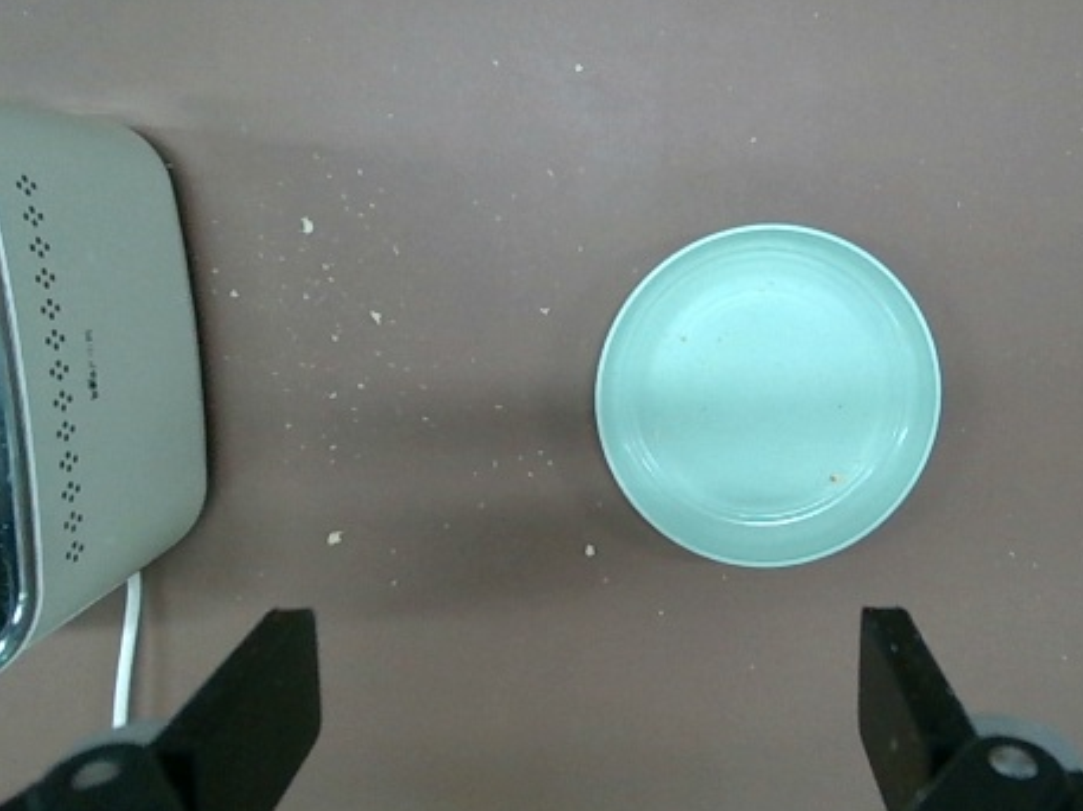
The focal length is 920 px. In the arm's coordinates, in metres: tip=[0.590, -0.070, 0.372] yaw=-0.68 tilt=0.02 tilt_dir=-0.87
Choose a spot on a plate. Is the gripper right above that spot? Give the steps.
Plate: at (771, 382)
Spot straight below the gripper: (617, 332)
Gap right in the picture ≈ 0.090 m
Gap up in the picture ≈ -0.034 m
Picture right, in the arm's axes = (cos(yaw), sin(yaw)) = (cos(-0.68), sin(-0.68)) = (0.778, -0.629)
Picture up, in the arm's axes = (-sin(yaw), cos(yaw)) = (0.629, 0.778)
Move = gap right · picture right + gap up · picture up = 0.090 · (0.778, -0.629) + (-0.034) · (0.629, 0.778) = (0.049, -0.083) m
New position = tip + move = (0.590, -0.070) + (0.049, -0.083) = (0.639, -0.153) m
Distance to move = √(0.049² + (-0.083)²) = 0.096 m
Lined up (within 0.02 m)? 0.096 ≥ 0.02, so no
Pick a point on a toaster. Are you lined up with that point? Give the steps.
Toaster: at (43, 382)
Spot straight below the gripper: (617, 332)
Gap right in the picture ≈ -0.234 m
Gap up in the picture ≈ 0.006 m, after correcting for the viewing angle (in raw pixels, the point is below the landing spot)
Picture right, in the arm's axes = (cos(yaw), sin(yaw)) = (cos(-0.68), sin(-0.68)) = (0.778, -0.629)
Picture up, in the arm's axes = (-sin(yaw), cos(yaw)) = (0.629, 0.778)
Move = gap right · picture right + gap up · picture up = -0.234 · (0.778, -0.629) + 0.006 · (0.629, 0.778) = (-0.178, 0.152) m
New position = tip + move = (0.590, -0.070) + (-0.178, 0.152) = (0.412, 0.082) m
Distance to move = √((-0.178)² + 0.152²) = 0.234 m
Lined up (within 0.02 m)? 0.234 ≥ 0.02, so no
